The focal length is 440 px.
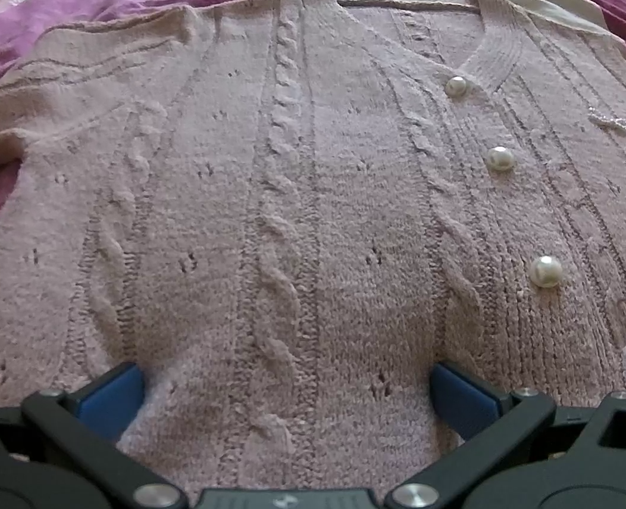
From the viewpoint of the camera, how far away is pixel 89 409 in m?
0.09

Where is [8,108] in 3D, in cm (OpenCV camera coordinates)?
(-18.7, -9.2, 21.5)

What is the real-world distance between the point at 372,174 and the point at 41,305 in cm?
14.7

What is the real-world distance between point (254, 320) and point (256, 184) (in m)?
0.07

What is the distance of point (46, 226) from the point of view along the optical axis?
167 millimetres

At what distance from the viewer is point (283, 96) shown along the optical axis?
240 mm

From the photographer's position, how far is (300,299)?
0.15 metres

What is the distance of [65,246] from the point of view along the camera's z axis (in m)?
0.16

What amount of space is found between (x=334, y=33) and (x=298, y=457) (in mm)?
280

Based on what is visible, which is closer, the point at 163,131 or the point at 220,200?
the point at 220,200

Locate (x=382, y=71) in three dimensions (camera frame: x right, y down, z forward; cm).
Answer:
(4.4, -11.3, 25.5)

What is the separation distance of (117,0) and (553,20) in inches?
16.83

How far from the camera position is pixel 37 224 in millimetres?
165

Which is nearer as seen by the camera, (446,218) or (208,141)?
(446,218)

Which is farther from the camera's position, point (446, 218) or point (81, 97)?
point (81, 97)

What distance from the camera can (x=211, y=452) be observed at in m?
0.12

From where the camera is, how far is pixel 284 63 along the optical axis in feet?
0.88

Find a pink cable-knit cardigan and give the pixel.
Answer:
(279, 204)
